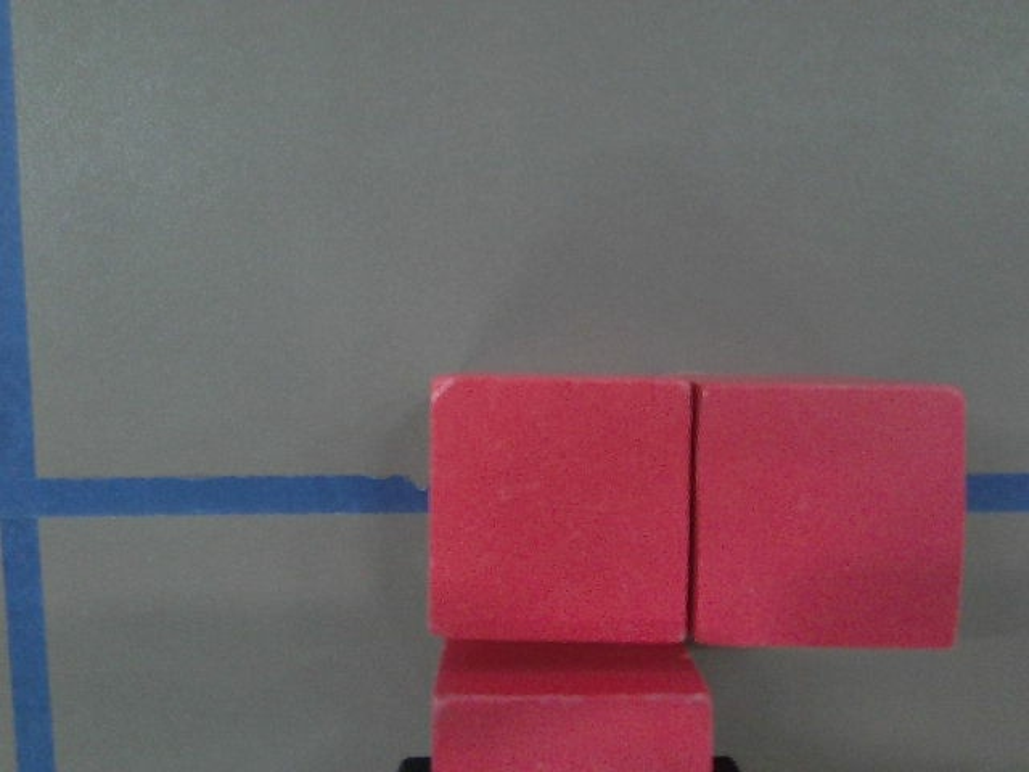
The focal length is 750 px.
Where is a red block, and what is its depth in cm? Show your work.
Pixel: (558, 529)
Edges: (557, 641), (562, 377)
Span in pixels = √((562 − 557)² + (641 − 377)²) = 264 px
Actual span ≈ 5.1 cm
Distance from the camera = focal length × actual span / span in pixels = 750 × 5.1 / 264 = 14.5 cm
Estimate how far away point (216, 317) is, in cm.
18.9
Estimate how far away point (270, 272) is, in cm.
18.8
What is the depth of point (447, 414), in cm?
14.2
